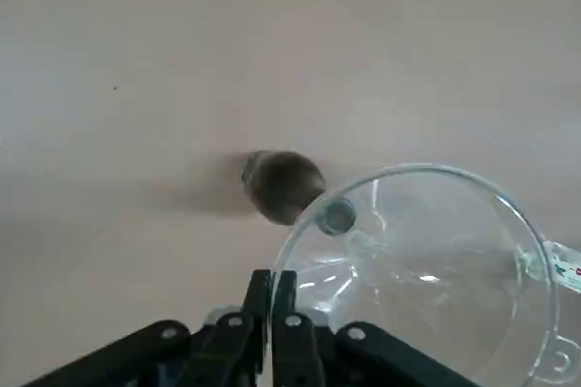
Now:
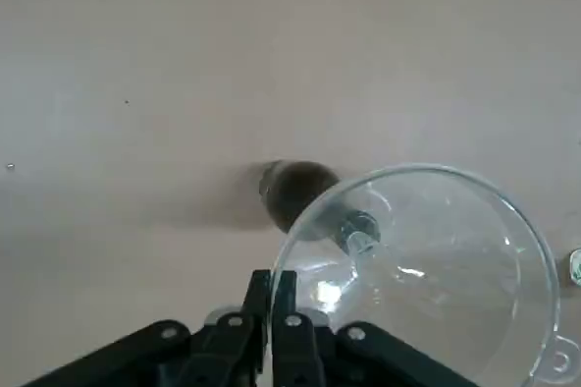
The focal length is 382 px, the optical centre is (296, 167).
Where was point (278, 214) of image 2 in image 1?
[262, 202]
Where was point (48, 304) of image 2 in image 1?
[31, 286]
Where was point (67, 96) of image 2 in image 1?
[55, 81]
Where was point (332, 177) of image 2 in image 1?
[316, 168]
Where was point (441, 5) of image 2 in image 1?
[420, 9]
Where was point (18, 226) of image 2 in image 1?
[2, 208]
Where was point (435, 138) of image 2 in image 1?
[410, 135]
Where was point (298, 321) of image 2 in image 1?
on the gripper
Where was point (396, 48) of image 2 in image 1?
[376, 48]
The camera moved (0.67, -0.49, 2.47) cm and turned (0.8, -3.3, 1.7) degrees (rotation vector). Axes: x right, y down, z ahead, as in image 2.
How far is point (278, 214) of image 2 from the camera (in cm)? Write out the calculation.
Match in image 1: (262, 202)
Lens distortion: small
With the camera's turn undone = (262, 202) rotated by (-0.8, 3.3, -1.7) degrees = (285, 208)
Disparity in x = 285 - 278 = 7 px, too small to triangulate
Estimated depth ≈ 39.9 cm
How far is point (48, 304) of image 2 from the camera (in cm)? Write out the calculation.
Match in image 1: (31, 286)
Lens distortion: small
With the camera's turn undone = (31, 286) rotated by (-0.8, 3.3, -1.7) degrees = (65, 295)
Disparity in x = 65 - 48 = 17 px
Pixels from centre = 65 - 296 = -231 px
Depth = (focal length × move right - pixels from centre × move ahead) / disparity = (382 × 0.67 - (-231) × 2.47) / 17 = (255.94 - (-570.57)) / 17 = 826.51 / 17 = 48.6 cm
